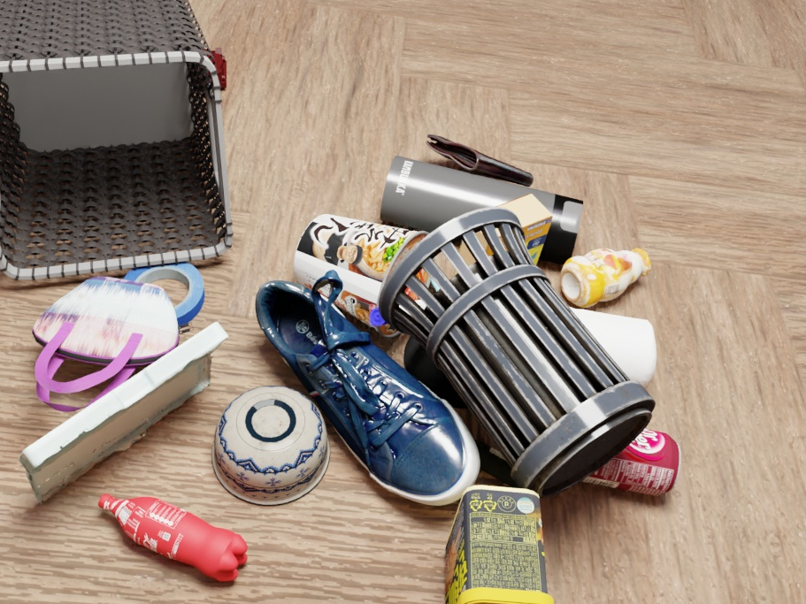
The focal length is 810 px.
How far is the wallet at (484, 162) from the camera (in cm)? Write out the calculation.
Edges: (427, 141), (530, 186)
True span across the line of sight ≈ 14.5 cm
Apparent span = √((530 − 427)² + (186 − 141)²) = 112 px
Depth = focal length × true span ÷ apparent span = 810 × 14.5 ÷ 112 = 104.9 cm
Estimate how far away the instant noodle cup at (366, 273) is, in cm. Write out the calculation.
Edges: (316, 216), (397, 334)
True span across the line of sight ≈ 15.9 cm
Apparent span = √((397 − 316)² + (334 − 216)²) = 143 px
Depth = focal length × true span ÷ apparent span = 810 × 15.9 ÷ 143 = 90.1 cm
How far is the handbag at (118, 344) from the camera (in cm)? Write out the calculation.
Edges: (36, 393), (172, 302)
True span across the line of sight ≈ 15.8 cm
Apparent span = √((172 − 36)² + (393 − 302)²) = 164 px
Depth = focal length × true span ÷ apparent span = 810 × 15.8 ÷ 164 = 78.0 cm
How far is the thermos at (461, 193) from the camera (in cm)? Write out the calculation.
Edges: (384, 188), (577, 234)
True span across the line of sight ≈ 24.5 cm
Apparent span = √((577 − 384)² + (234 − 188)²) = 198 px
Depth = focal length × true span ÷ apparent span = 810 × 24.5 ÷ 198 = 100.2 cm
